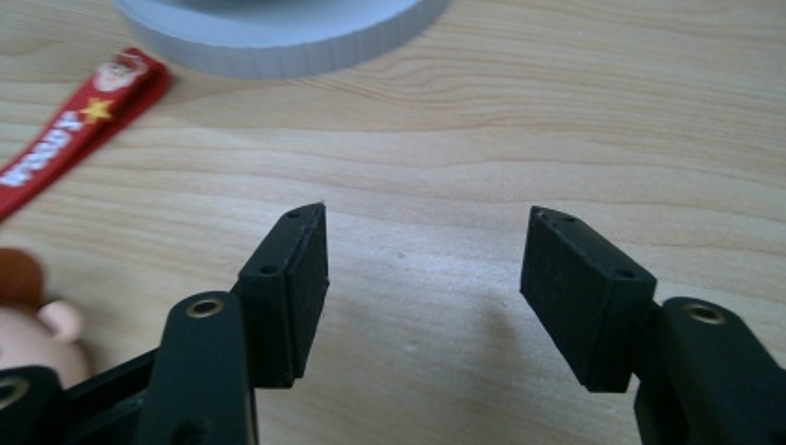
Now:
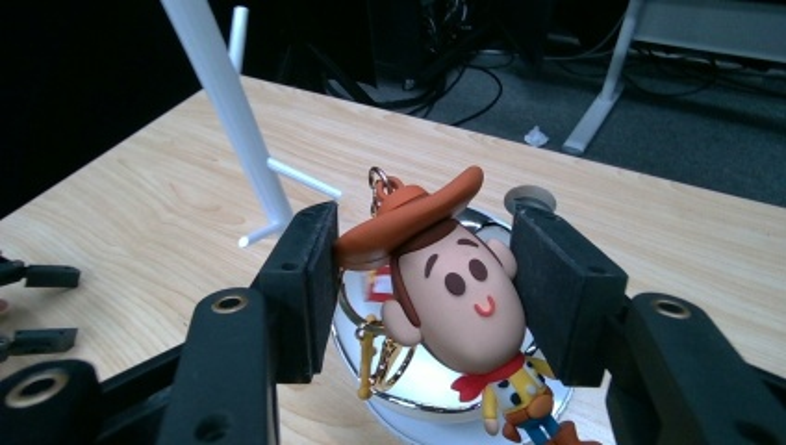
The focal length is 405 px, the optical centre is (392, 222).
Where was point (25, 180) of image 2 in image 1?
out of view
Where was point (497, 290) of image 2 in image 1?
moved
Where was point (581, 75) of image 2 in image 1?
out of view
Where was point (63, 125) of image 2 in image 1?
out of view
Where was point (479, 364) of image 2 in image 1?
moved
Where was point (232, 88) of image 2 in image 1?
out of view
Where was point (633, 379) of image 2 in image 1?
on the gripper
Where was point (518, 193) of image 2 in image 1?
out of view
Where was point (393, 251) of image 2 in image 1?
moved
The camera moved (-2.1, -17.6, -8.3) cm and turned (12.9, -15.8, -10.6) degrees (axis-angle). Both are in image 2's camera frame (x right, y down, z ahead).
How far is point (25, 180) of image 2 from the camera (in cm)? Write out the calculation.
Match in image 1: out of view, so can't triangulate
Depth by eye ≈ 74.1 cm
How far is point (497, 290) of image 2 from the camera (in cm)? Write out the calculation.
Match in image 1: it moved, so can't triangulate
Depth by eye ≈ 8.7 cm
